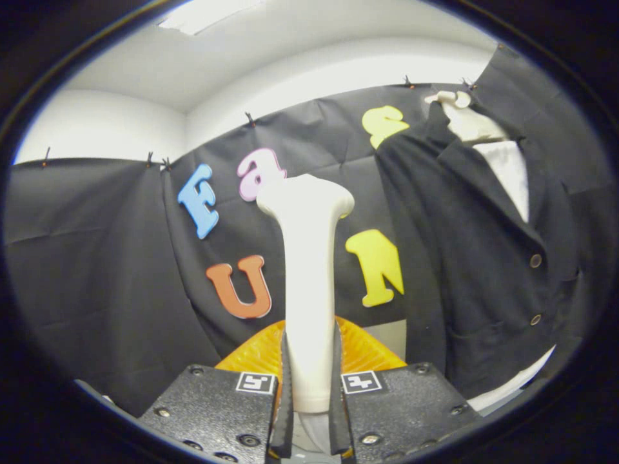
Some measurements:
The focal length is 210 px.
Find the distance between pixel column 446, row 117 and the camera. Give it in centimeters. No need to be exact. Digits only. 26
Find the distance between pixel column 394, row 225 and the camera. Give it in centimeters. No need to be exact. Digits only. 30
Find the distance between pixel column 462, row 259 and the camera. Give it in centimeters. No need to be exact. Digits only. 22
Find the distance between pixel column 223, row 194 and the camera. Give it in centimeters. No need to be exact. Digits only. 82
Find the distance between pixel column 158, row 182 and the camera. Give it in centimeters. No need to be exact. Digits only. 83
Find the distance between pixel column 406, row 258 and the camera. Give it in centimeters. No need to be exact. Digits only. 28
